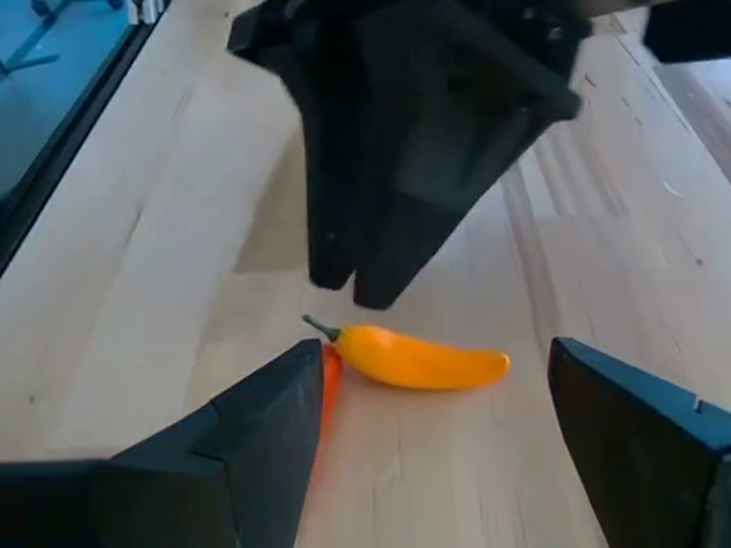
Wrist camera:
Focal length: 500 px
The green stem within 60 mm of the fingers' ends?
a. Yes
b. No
b
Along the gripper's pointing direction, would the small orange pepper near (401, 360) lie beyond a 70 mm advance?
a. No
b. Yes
a
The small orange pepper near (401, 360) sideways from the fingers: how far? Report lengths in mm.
Left: 10 mm.
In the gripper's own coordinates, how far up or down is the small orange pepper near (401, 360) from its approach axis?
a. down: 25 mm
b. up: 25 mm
a
